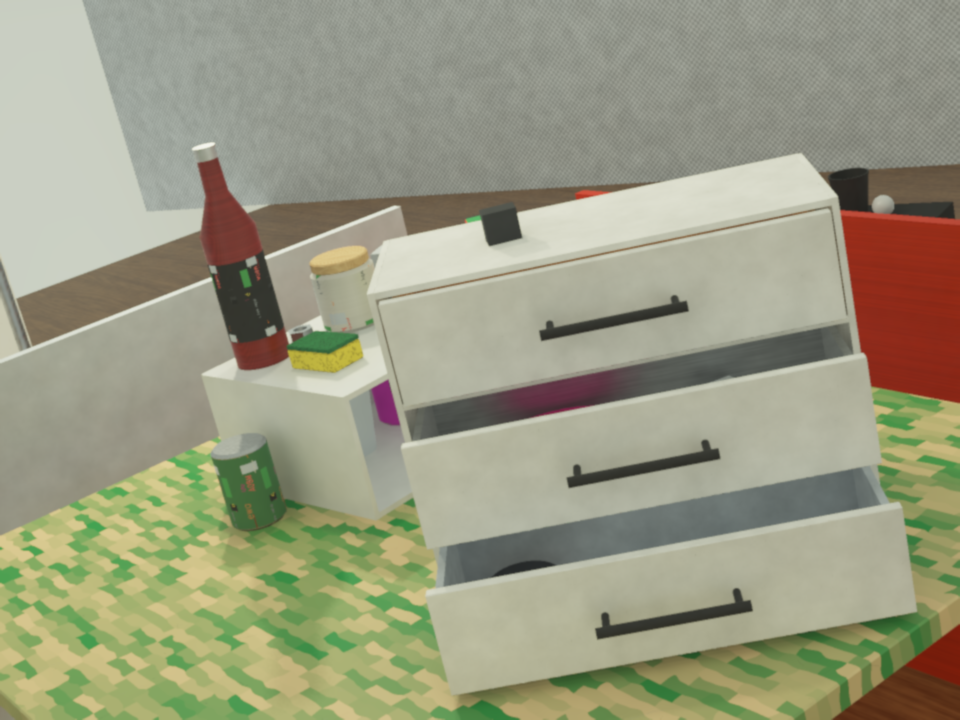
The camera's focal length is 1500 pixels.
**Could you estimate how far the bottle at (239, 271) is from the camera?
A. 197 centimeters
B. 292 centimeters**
A

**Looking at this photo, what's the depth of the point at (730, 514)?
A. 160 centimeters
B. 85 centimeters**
A

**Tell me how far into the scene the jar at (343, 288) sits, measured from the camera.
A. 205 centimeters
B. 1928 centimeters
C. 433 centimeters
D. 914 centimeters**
A

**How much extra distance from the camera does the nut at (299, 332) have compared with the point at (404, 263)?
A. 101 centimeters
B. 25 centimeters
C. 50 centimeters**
C

